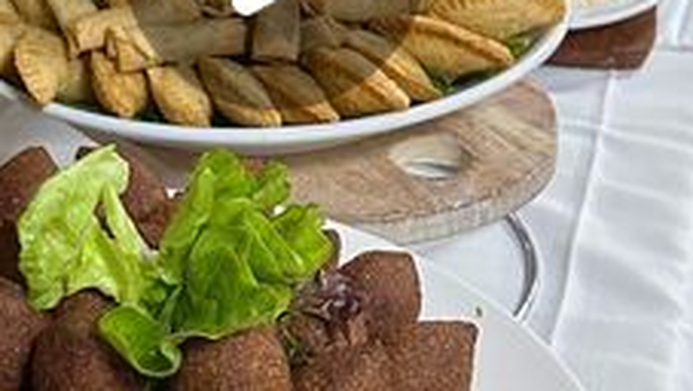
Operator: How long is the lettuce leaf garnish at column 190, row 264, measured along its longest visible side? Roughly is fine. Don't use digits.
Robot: thirteen centimetres
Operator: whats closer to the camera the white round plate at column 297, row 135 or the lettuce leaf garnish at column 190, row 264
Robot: the lettuce leaf garnish
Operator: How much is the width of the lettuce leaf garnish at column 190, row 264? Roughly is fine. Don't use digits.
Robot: nine centimetres
